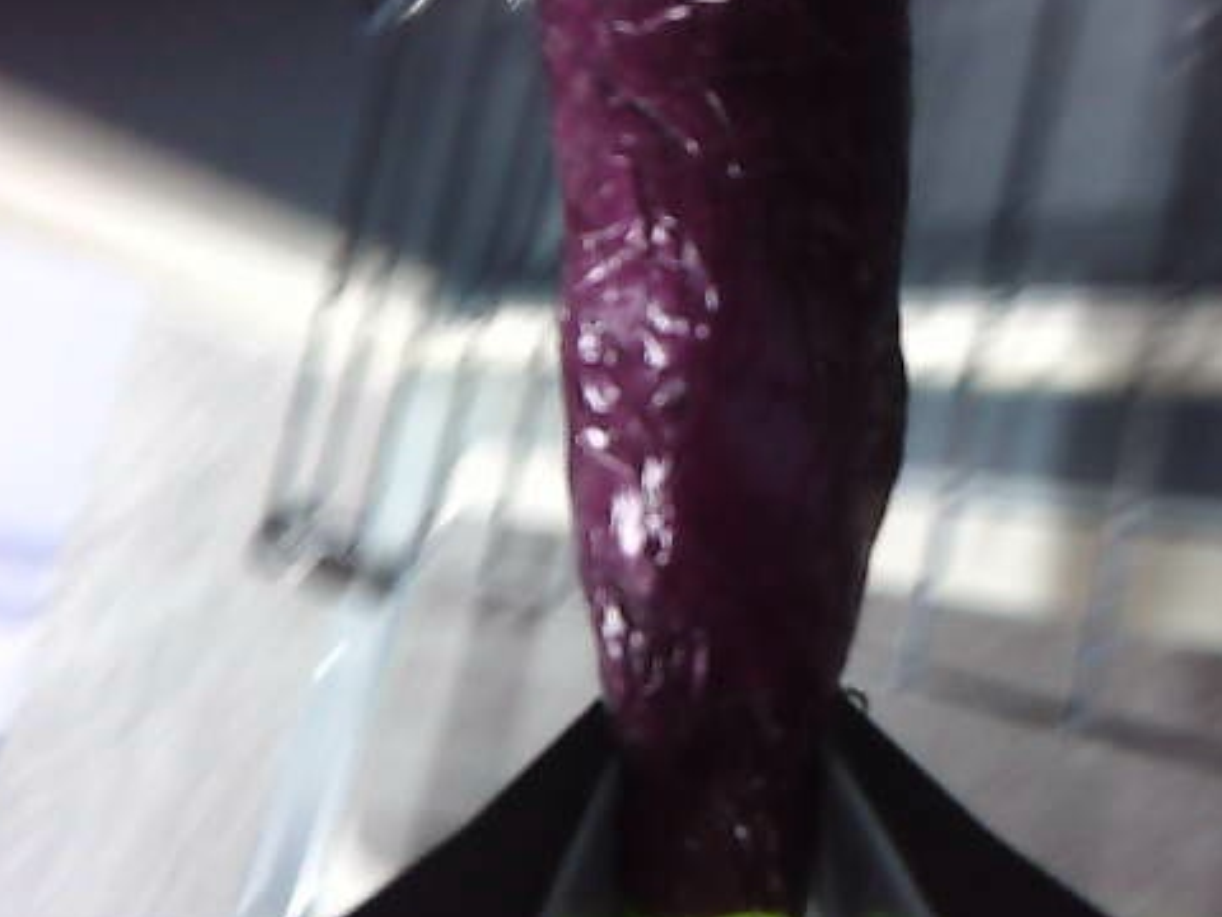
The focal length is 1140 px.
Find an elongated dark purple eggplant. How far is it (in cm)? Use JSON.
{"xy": [724, 31], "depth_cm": 9.2}
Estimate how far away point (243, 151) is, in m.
0.252
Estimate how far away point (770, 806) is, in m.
0.109
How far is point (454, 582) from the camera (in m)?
0.338
